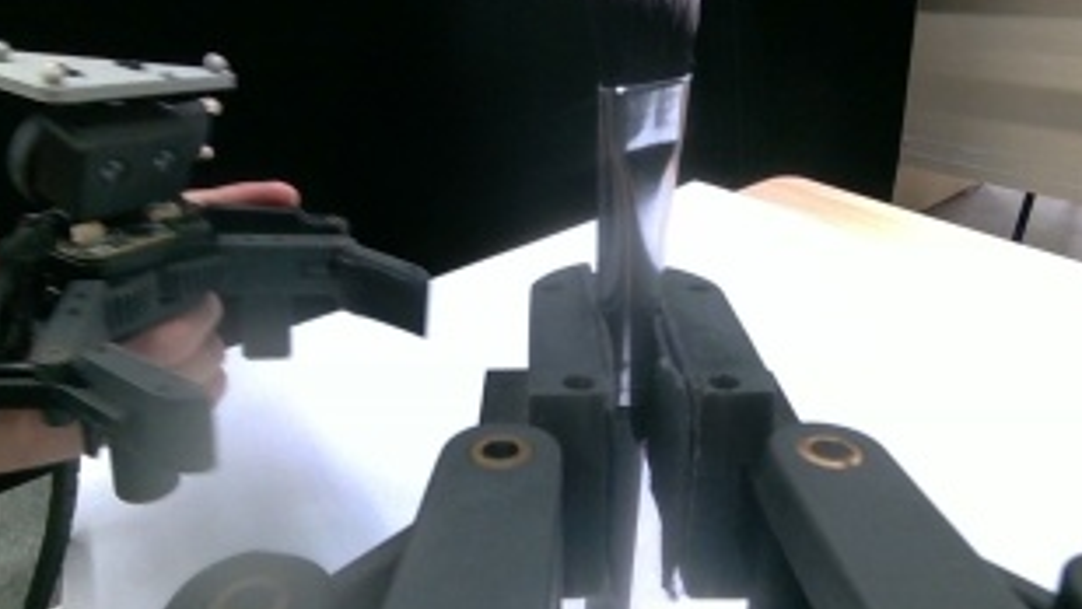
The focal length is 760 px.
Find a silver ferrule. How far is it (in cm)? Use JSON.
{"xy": [642, 110], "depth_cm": 8.0}
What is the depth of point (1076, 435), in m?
0.328
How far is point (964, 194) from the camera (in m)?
2.027
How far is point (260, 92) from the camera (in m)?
1.086
